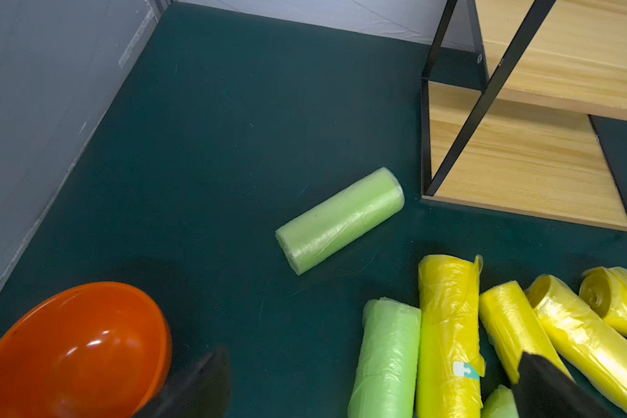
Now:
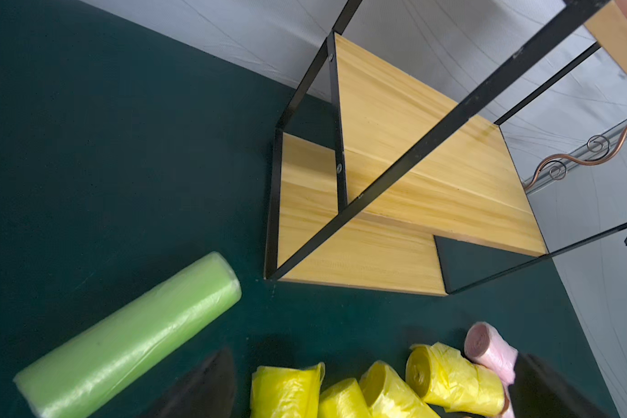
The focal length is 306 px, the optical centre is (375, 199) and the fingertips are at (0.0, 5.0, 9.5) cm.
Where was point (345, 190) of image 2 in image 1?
[486, 72]
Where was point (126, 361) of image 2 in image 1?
[332, 232]
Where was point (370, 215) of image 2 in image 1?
[511, 93]
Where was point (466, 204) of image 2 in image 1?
out of view
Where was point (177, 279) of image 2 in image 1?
[359, 182]
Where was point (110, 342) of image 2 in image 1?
[321, 216]
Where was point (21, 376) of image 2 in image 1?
[280, 230]
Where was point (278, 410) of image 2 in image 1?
[442, 285]
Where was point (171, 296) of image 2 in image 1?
[356, 192]
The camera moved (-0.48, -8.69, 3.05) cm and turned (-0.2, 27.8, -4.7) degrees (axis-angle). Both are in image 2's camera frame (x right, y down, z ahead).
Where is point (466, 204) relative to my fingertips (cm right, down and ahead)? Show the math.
In image 1: out of view, so can't triangulate
Depth by eye: about 31.4 cm
Right of the camera = (x - centre x) * depth / focal length = (466 - 375) * 31.4 / 306 = 9.3 cm
Down from the camera = (y - centre y) * depth / focal length = (204 - 199) * 31.4 / 306 = 0.5 cm
From the fingertips = (right, down, depth) - fingertips = (9.3, 0.5, 31.4) - (0.0, 5.0, 9.5) = (9.3, -4.5, 21.9) cm
Would closing now pinch that exact spot? no
